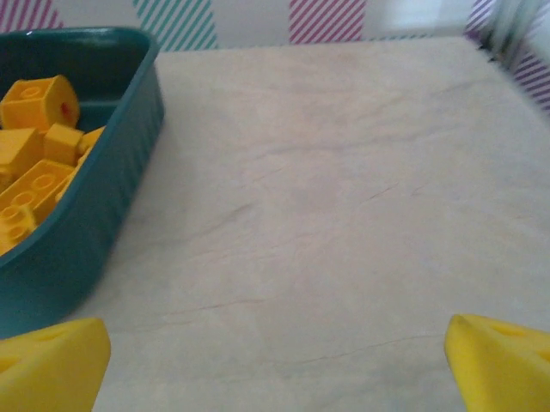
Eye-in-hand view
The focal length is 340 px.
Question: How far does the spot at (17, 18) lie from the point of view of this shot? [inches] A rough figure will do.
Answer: Approx. 15 in

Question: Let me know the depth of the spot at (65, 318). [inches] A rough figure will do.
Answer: Approx. 7 in

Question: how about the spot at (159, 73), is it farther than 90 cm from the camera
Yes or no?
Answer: No

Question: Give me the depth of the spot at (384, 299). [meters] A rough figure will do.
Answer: Approx. 0.18 m

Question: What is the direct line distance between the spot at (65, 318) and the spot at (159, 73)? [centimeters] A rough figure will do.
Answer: Approx. 27 cm

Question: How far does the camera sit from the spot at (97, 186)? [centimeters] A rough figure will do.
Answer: Approx. 17 cm

